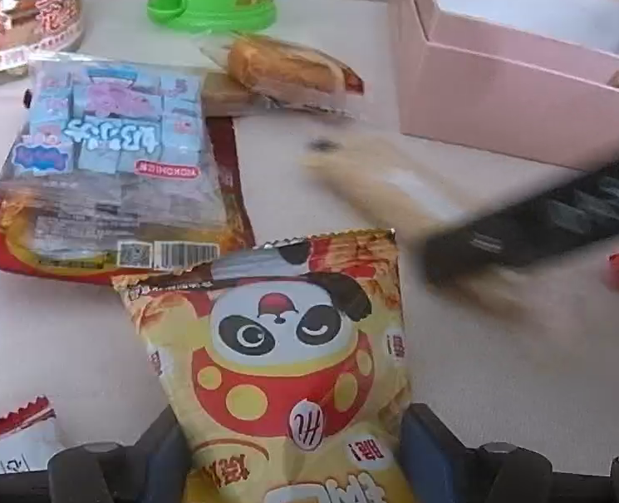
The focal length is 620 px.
Q1. I want to know how far the spot at pixel 444,152 is from the camera.
A1. 29.5 centimetres.

Q2. In the actual world, the spot at pixel 476,35 is how far from the spot at pixel 489,305?
A2. 12.7 centimetres.

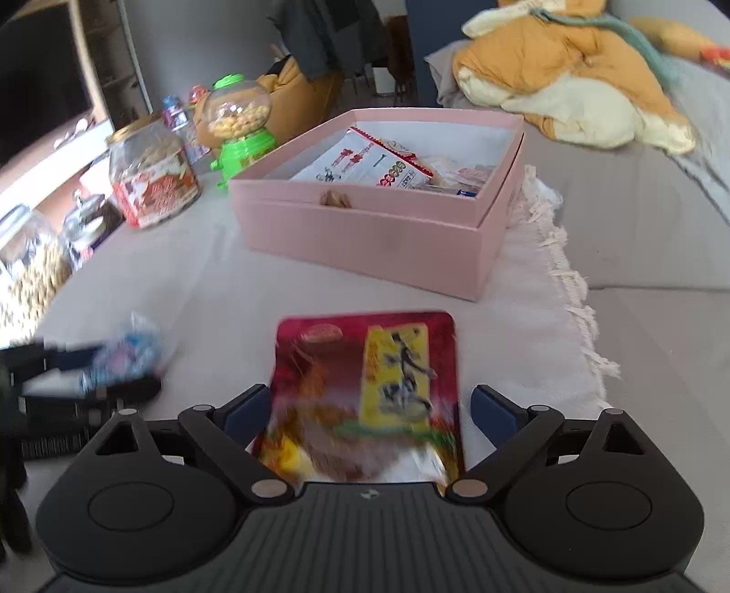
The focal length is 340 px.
Q3. I want to know how far the spot at pixel 525,337 is from the camera.
A3. 17.4 centimetres.

Q4. In the actual world, the spot at pixel 210,462 is how far from the spot at pixel 308,239?
A4. 18.9 centimetres.

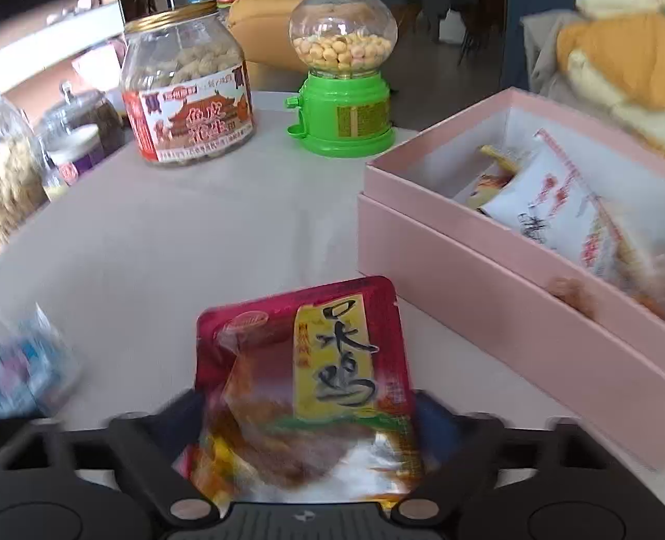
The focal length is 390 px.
Q5. I want to know how far the spot at pixel 143,19 is from the camera.
A5. 24.8 centimetres.

Q6. In the actual world, the spot at pixel 324,79 is how far from the spot at pixel 591,222?
A6. 22.2 centimetres.

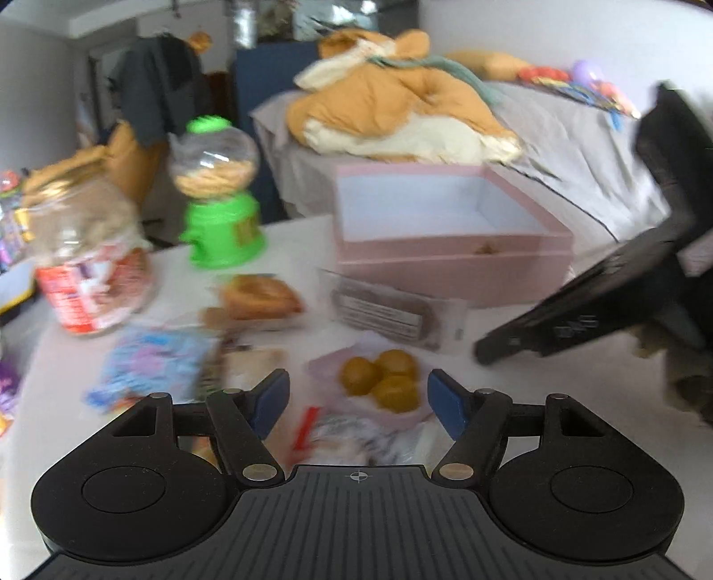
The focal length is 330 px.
Q7. I want to know how far the spot at pixel 131,372 is from the camera.
A7. 16.4 centimetres.

Q8. In the actual world, the spot at pixel 246,47 is how far from the spot at pixel 196,283?
A8. 138.6 centimetres.

